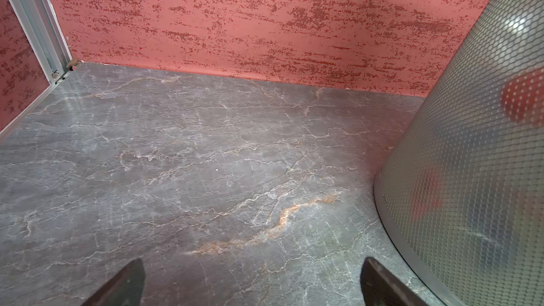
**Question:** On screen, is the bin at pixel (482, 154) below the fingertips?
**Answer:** no

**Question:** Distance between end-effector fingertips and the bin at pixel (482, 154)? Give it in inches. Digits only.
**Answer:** 6.9

